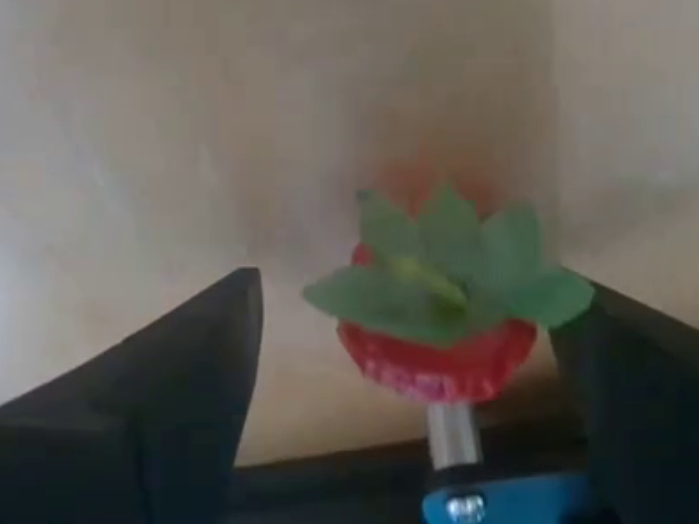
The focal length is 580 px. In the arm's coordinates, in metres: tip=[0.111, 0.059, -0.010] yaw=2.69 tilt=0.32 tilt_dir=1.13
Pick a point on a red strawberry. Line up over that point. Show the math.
Red strawberry: at (433, 315)
Going straight down, the gripper lands at: (416, 305)
Error right in the image ~ 0.001 m
Error up in the image ~ 0.012 m
Image right, in the arm's axes = (cos(yaw), sin(yaw)) = (cos(2.69), sin(2.69)) = (-0.900, 0.436)
Image up, in the arm's axes = (-sin(yaw), cos(yaw)) = (-0.436, -0.900)
Move = error right * image right + error up * image up = 0.001 * (-0.900, 0.436) + 0.012 * (-0.436, -0.900) = (-0.006, -0.010) m
Target = tip + move = (0.111, 0.059) + (-0.006, -0.010) = (0.105, 0.049) m
Distance to move = sqrt((-0.006)**2 + (-0.010)**2) = 0.012 m
Lined up before moving (within 0.02 m)? 0.012 < 0.02, so yes
